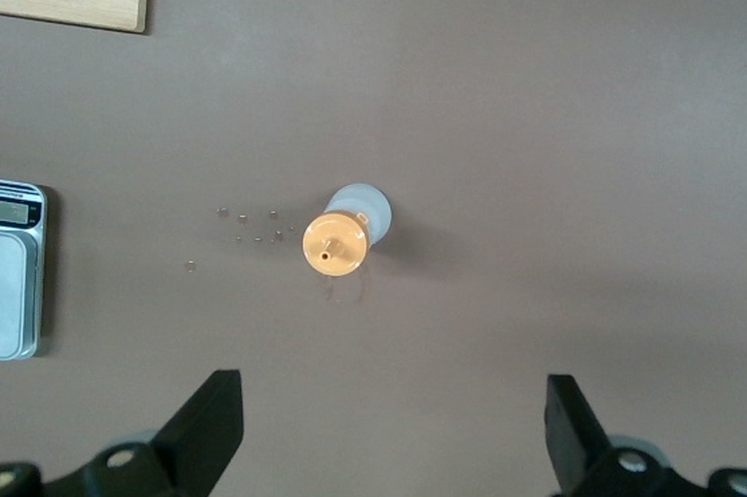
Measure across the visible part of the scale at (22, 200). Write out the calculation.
Real size ≈ 19.6 cm
Opposite edges: (23, 184), (23, 358)
Size in pixels = 358 − 184 = 174 px
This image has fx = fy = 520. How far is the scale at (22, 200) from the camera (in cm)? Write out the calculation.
Distance = focal length × real size / size in pixels = 520 × 19.6 / 174 = 58.6 cm
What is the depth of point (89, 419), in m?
0.621
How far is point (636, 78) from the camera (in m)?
0.565
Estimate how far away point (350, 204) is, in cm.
49.7
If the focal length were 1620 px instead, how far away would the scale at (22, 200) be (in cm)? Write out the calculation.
Distance = focal length × real size / size in pixels = 1620 × 19.6 / 174 = 182.5 cm
